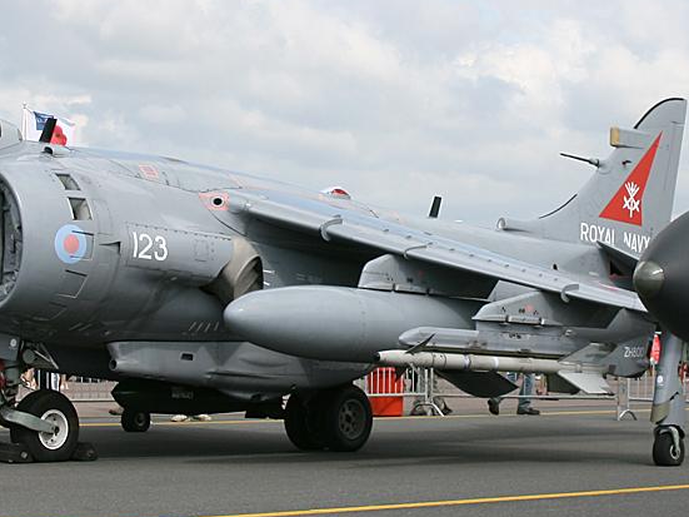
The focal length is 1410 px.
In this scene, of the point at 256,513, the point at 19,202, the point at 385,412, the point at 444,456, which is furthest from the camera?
the point at 385,412

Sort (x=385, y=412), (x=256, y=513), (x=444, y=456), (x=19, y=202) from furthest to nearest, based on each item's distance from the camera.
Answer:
(x=385, y=412), (x=444, y=456), (x=19, y=202), (x=256, y=513)

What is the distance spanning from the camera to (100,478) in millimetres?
11400

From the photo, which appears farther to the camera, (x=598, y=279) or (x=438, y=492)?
(x=598, y=279)

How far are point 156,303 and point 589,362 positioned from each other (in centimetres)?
445

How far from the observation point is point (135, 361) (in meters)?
13.4

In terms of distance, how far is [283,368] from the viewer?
1408 centimetres

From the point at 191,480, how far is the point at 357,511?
223cm

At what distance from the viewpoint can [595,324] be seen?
14.3 m

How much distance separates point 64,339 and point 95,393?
9.86 metres

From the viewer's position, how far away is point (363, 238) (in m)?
13.9

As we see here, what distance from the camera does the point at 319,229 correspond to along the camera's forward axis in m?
13.9

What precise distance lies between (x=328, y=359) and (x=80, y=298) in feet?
7.56

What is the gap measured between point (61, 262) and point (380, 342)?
10.1ft

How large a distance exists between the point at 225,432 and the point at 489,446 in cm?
368

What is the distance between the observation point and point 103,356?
13792 millimetres

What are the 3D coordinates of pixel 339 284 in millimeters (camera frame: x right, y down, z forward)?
(-54, 280, 14991)

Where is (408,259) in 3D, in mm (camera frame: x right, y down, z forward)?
(637, 13, 14128)

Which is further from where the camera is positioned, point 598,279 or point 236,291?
point 598,279

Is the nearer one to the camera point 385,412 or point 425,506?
point 425,506

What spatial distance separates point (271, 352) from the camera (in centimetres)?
1386

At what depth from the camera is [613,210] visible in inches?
710

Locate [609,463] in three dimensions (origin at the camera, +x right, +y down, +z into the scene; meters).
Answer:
(2.62, 2.02, 13.94)
